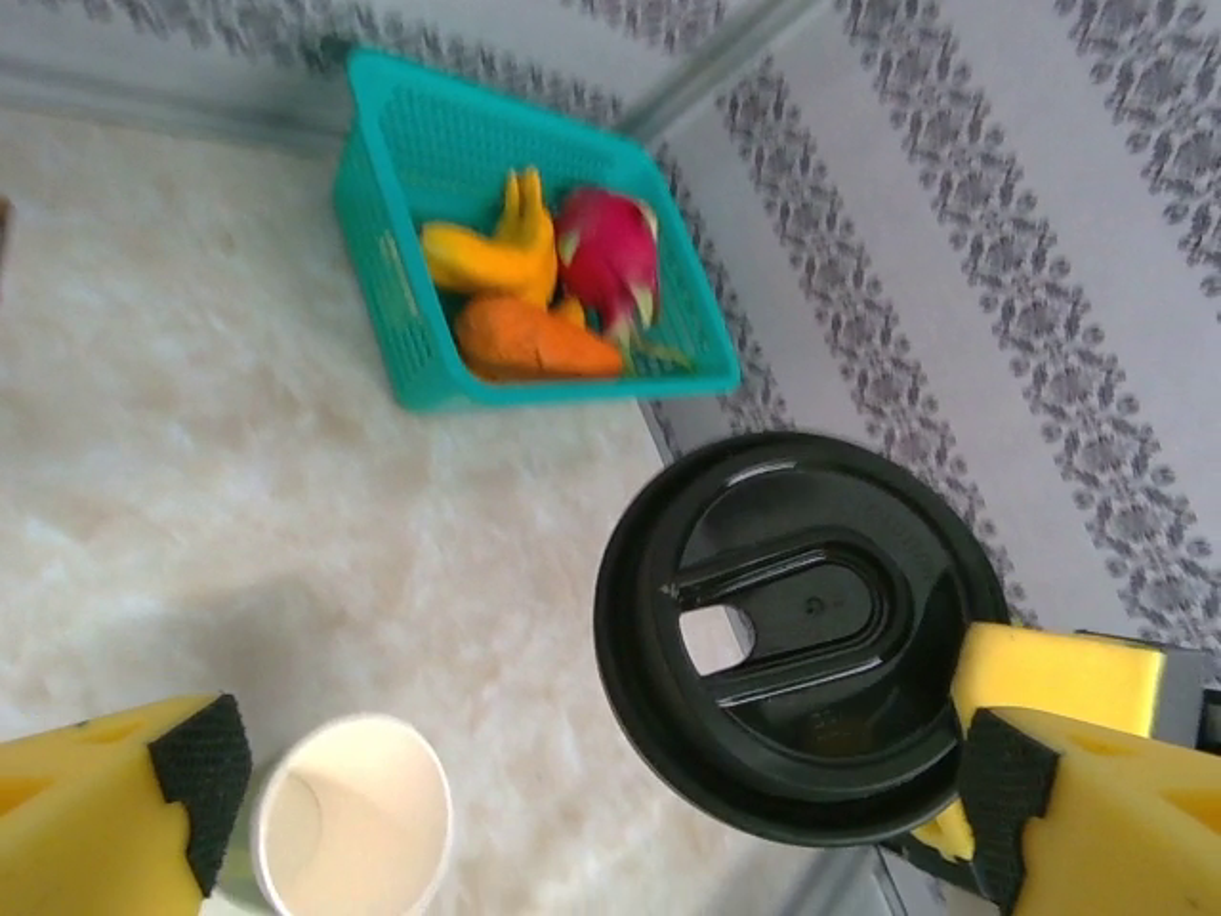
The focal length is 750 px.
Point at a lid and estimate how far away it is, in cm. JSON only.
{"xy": [821, 743], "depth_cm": 14.3}
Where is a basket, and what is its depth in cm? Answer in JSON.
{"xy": [434, 142], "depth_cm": 59.9}
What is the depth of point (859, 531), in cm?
15.7
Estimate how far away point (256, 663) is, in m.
0.412
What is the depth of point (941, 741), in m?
0.143
